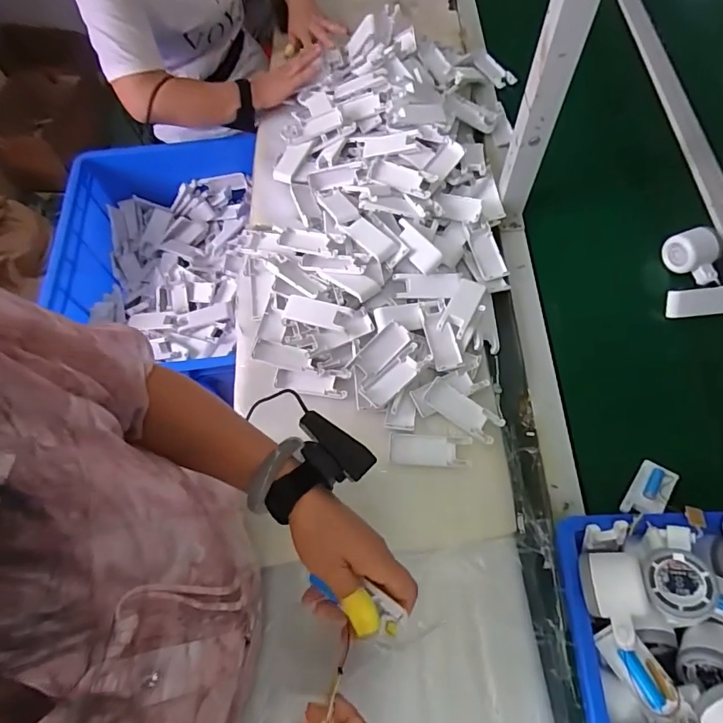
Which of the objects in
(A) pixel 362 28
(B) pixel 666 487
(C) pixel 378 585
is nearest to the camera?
(C) pixel 378 585

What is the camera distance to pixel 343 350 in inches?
25.89

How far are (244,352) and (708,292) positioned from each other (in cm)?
67.2

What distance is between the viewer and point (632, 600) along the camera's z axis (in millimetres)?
441

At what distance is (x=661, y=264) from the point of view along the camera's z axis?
72.5 centimetres

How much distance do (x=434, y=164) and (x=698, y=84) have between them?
92.0 cm

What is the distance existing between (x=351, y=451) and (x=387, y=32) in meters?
0.816

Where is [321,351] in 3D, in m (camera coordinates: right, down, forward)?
(-0.055, -0.013, 0.639)

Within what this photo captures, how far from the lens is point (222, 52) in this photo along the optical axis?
0.985 metres

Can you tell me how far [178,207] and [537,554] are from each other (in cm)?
94.8

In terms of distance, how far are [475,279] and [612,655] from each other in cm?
47.3

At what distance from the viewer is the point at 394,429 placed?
0.599 meters

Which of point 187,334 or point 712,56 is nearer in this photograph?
point 187,334

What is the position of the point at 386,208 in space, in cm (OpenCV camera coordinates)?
(3.8, -22.9, 69.5)

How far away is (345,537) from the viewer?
0.364 m

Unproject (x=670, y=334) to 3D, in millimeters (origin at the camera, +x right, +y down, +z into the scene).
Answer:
(462, -41, 692)

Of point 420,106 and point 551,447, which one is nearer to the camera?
point 551,447

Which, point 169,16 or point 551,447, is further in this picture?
point 169,16

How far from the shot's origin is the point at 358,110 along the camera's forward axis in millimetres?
783

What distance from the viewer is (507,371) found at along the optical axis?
64.5cm

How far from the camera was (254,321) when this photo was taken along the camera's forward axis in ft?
2.229

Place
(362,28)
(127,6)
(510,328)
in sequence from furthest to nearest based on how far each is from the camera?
(362,28) → (127,6) → (510,328)

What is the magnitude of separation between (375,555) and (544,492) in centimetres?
30.6
